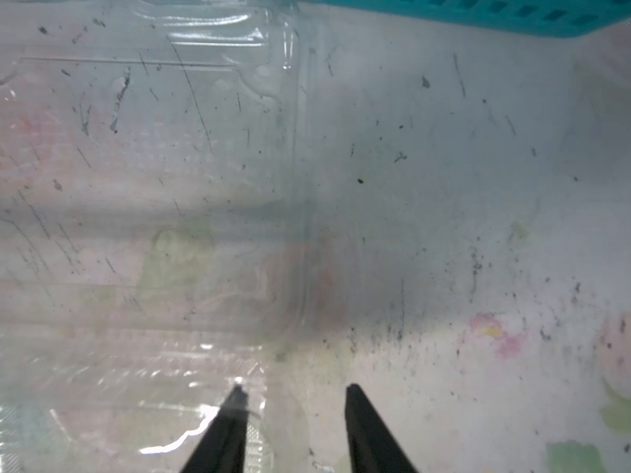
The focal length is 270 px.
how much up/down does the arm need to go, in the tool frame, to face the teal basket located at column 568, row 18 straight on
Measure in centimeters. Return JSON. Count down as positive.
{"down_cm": -11.5}
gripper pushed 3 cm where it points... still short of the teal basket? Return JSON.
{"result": true}
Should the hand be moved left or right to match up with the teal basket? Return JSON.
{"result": "right"}
